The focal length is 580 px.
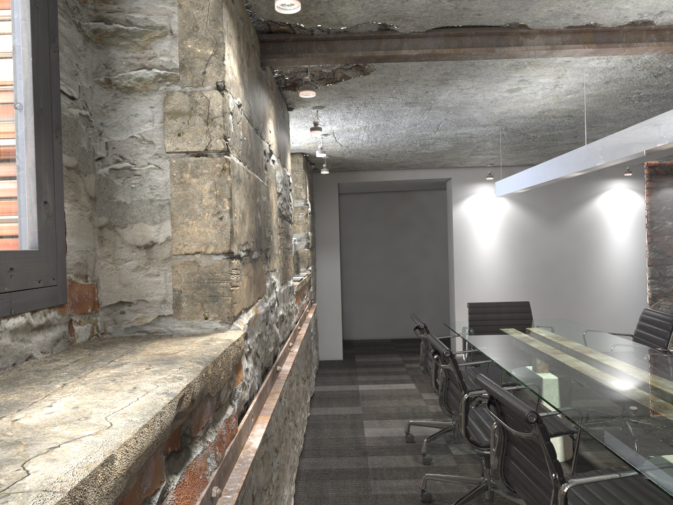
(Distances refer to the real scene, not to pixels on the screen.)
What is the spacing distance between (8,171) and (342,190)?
6381 mm

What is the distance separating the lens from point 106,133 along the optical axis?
5.16 feet

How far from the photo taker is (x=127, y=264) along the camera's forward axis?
1.58 metres

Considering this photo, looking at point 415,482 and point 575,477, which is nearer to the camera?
point 575,477

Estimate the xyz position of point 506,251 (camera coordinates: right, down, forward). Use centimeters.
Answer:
(193, -1, 661)

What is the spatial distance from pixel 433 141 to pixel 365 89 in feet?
5.91

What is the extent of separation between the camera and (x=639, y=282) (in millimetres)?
6601

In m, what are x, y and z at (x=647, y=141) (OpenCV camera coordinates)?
(1.16, -0.42, 2.18)

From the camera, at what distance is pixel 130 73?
1582 millimetres

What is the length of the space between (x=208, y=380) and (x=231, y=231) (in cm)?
51

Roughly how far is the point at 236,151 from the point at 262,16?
0.71m

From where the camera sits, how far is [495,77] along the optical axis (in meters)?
3.02

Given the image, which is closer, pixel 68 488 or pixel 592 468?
pixel 68 488

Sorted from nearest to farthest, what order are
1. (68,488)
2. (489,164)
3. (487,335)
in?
(68,488) < (487,335) < (489,164)

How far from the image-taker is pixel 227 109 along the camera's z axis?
5.24 feet

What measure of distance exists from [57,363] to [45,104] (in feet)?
1.91

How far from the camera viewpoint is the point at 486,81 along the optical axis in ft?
10.2

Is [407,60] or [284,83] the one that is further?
[284,83]

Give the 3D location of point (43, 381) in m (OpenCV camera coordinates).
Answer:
(-0.54, 0.23, 1.07)

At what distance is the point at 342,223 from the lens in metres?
7.99

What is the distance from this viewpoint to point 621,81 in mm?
3171

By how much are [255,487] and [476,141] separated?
3804mm

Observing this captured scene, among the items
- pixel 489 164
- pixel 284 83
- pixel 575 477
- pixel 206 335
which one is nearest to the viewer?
pixel 206 335
